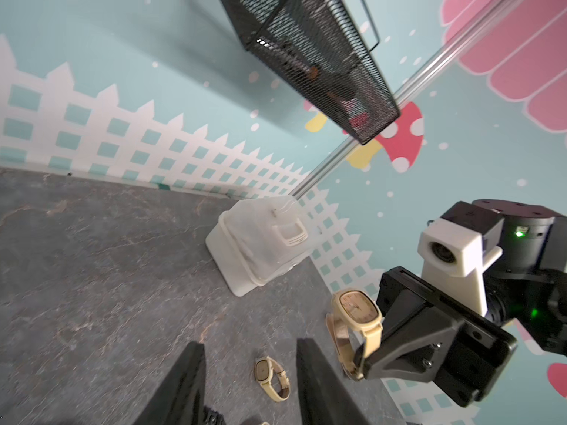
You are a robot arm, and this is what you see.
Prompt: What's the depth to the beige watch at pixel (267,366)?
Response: That's 16.5 inches.

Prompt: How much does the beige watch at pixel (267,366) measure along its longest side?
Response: Maybe 3.3 inches.

